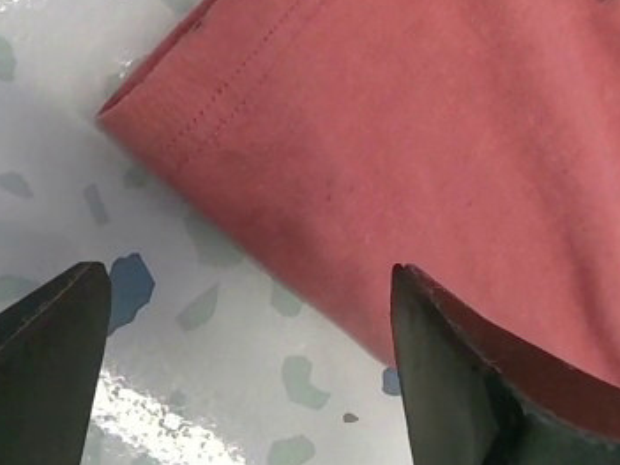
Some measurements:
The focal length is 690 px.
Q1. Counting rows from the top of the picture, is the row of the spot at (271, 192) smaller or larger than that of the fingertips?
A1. Smaller

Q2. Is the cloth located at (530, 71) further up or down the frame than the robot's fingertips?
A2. Up

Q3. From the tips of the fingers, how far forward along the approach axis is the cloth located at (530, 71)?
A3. 7.9 centimetres

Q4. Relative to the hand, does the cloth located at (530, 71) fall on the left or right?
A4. Right

